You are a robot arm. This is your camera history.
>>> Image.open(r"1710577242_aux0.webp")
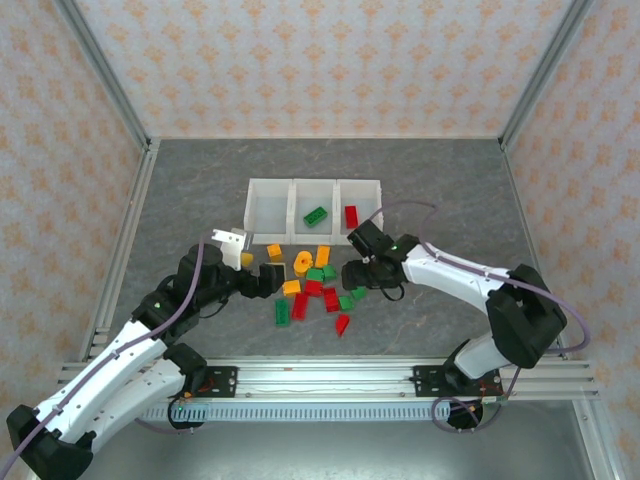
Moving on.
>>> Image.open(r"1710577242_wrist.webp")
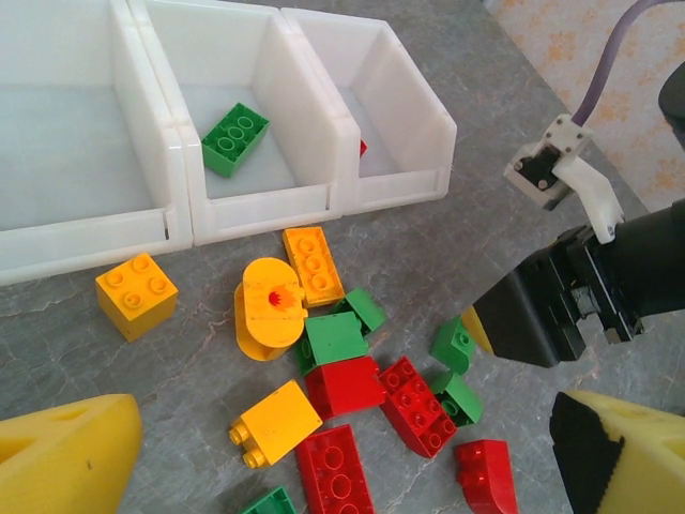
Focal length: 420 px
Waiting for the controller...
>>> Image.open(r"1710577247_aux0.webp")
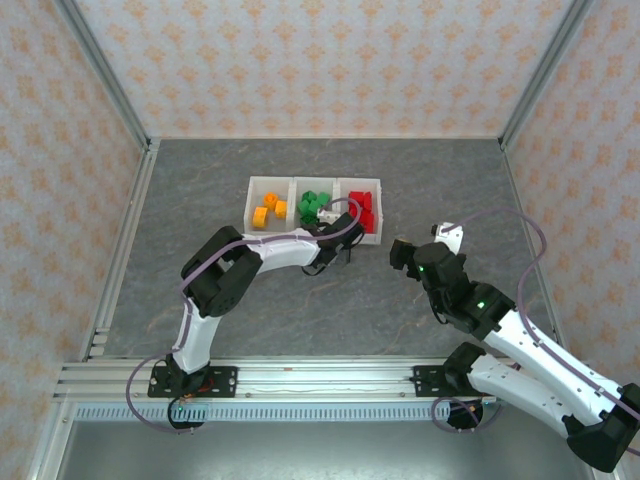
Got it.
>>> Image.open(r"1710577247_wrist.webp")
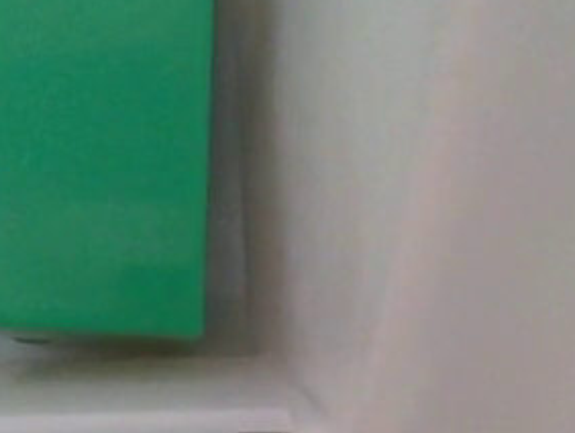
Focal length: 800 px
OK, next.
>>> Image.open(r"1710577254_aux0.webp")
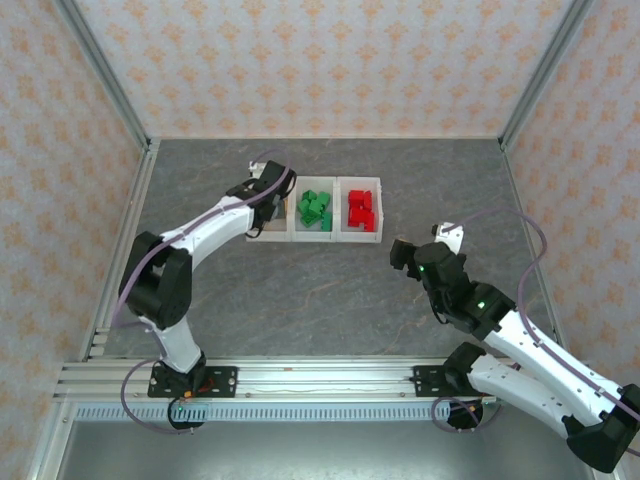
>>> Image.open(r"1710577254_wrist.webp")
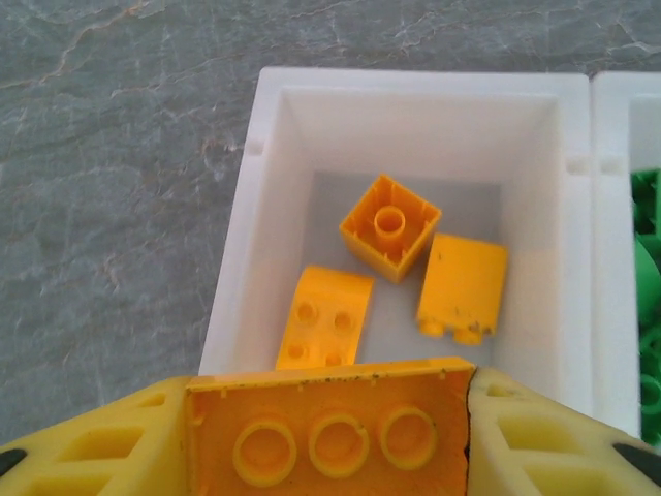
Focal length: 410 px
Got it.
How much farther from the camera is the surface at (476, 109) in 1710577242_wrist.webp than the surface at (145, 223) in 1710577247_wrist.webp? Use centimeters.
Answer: 49.7 cm
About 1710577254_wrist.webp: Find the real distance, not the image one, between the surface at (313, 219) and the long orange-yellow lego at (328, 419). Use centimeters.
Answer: 15.7 cm
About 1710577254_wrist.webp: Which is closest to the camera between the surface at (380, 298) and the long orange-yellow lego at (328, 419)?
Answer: the long orange-yellow lego at (328, 419)
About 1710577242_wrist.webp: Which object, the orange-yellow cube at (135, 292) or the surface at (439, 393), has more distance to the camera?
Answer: the surface at (439, 393)
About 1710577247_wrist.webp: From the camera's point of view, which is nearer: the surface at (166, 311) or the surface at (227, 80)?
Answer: the surface at (166, 311)
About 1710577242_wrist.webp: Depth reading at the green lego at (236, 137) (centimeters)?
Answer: 34.8 cm
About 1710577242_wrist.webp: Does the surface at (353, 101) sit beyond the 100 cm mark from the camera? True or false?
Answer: false
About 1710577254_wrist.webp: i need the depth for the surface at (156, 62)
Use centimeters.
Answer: 26.9 cm
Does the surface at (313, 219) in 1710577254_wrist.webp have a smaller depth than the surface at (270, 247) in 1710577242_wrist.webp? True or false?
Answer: true
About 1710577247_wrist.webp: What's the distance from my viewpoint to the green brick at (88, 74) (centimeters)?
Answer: 6.7 cm
